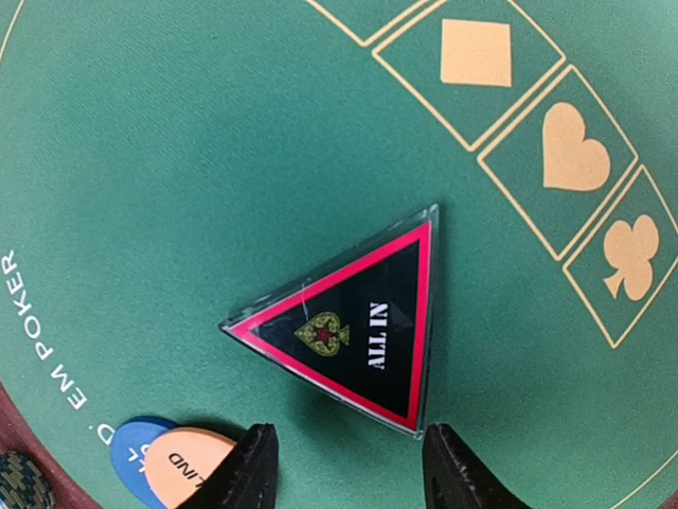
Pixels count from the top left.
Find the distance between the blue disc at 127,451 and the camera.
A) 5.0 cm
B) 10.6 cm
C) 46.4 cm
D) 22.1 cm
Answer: B
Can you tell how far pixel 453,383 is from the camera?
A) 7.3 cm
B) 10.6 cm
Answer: B
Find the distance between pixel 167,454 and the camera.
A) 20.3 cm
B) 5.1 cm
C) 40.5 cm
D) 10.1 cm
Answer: D
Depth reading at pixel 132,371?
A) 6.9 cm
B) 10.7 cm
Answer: B
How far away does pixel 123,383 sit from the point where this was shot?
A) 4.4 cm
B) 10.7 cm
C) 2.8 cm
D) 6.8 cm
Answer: B
